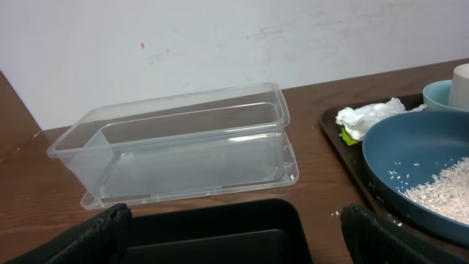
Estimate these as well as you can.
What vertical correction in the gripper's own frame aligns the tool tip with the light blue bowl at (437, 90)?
down 35mm
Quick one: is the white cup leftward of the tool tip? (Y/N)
N
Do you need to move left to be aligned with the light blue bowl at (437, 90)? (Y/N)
N
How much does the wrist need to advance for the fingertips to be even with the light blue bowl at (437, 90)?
302mm
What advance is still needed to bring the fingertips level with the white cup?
250mm
